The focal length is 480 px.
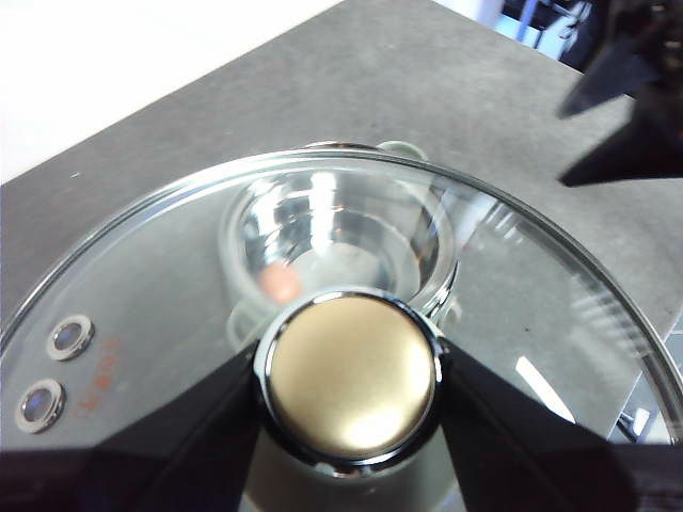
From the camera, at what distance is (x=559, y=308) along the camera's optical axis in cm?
59.5

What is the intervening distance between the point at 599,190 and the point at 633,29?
0.519m

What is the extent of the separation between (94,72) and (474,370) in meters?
0.740

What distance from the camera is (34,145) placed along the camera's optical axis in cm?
67.0

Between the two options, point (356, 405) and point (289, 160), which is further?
point (289, 160)

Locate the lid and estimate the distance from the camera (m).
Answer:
(160, 299), 0.182 m

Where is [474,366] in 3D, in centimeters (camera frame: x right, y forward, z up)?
(2.8, 11.0, -2.5)

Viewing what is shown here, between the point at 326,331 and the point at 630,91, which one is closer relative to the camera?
the point at 326,331

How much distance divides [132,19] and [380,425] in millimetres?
747

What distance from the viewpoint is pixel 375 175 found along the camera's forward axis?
0.199 meters

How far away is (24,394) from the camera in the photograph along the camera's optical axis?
0.509 feet

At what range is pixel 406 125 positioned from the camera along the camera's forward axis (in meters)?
0.774

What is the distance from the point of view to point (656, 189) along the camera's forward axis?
28.27 inches

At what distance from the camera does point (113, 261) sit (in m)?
0.182

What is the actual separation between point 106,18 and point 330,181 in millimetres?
616

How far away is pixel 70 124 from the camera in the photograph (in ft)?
2.282

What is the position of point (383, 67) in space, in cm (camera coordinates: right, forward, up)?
(6.0, 85.7, 33.4)

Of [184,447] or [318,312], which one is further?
[318,312]
